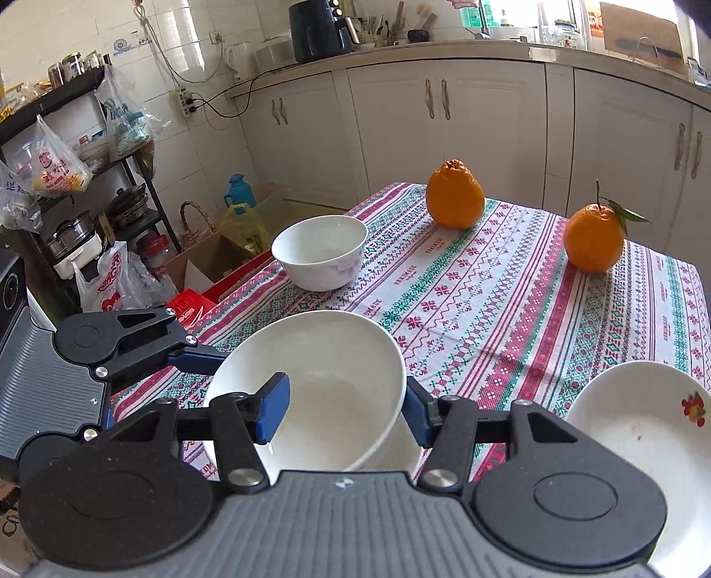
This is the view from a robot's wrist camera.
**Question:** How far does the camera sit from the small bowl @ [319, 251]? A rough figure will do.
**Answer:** approx. 412 mm

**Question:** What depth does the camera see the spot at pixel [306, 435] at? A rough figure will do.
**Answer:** approx. 164 mm

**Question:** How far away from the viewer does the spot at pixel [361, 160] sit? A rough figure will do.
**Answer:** approx. 1330 mm

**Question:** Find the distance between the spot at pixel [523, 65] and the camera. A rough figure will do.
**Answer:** approx. 664 mm

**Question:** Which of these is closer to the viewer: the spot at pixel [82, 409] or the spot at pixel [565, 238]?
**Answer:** the spot at pixel [82, 409]

